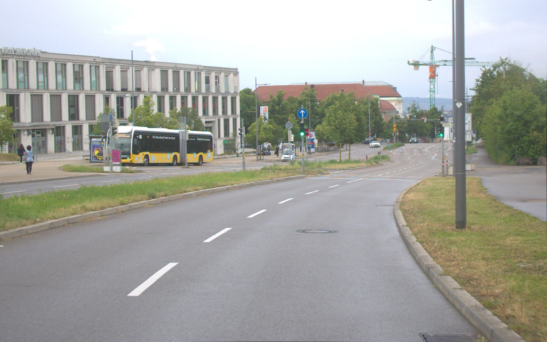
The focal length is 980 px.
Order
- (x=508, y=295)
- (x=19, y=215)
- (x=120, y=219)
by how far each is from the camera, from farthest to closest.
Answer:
(x=120, y=219) > (x=19, y=215) > (x=508, y=295)

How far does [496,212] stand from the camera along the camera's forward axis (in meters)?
22.0

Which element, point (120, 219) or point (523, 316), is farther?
point (120, 219)

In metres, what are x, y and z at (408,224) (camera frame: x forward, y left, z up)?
(19.65, -2.75, -1.14)

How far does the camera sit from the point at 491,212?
2217 centimetres

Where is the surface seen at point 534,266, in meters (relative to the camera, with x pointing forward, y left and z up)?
(11.77, -3.17, -1.18)

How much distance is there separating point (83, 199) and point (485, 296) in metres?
17.0

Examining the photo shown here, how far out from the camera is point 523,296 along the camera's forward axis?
968 centimetres

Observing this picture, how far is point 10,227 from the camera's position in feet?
55.3

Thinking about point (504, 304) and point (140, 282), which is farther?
point (140, 282)

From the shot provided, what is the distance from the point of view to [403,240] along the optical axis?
1732 centimetres

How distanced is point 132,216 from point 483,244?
402 inches

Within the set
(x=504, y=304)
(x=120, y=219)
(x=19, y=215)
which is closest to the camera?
(x=504, y=304)

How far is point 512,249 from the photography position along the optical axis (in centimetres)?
1403

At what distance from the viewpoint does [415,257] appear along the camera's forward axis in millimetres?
14494

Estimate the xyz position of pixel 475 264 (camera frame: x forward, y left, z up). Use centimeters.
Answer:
(1251, -262, -124)

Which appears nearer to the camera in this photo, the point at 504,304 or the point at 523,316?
the point at 523,316

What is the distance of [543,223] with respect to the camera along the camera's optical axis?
60.6 ft

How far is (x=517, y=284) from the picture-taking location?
10.5m

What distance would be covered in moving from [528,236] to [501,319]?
7.80 meters

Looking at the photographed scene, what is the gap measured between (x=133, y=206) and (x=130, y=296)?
45.8 feet

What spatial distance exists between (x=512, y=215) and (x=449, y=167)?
111 feet

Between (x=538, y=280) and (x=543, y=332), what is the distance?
316 cm
